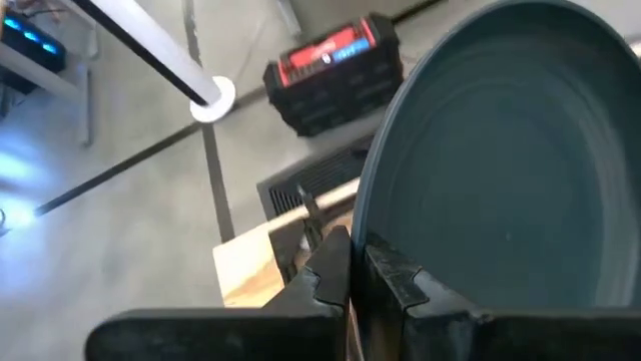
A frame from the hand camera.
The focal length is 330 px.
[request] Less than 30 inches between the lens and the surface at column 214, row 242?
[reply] no
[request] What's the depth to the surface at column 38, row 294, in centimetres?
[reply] 189.5 centimetres
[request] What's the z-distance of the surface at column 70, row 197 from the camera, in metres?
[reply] 2.092 metres
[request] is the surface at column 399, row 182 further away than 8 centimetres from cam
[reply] yes
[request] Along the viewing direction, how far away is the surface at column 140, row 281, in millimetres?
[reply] 1667 millimetres
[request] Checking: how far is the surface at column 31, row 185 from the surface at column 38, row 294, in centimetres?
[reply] 84.2 centimetres
